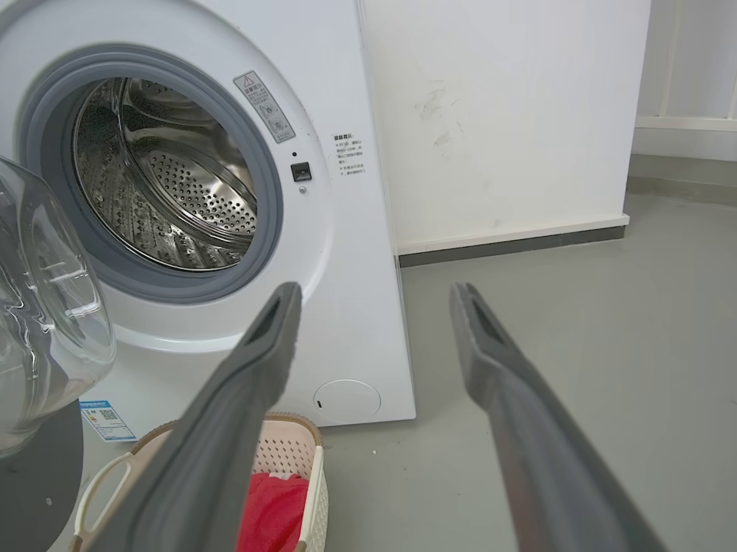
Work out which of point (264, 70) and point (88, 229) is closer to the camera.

point (264, 70)

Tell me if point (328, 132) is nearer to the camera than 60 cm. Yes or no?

yes

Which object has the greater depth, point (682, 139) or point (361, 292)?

point (682, 139)

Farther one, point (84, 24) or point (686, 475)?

point (686, 475)

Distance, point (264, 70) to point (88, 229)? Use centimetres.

36.6 cm

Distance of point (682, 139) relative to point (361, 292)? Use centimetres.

154.8 cm

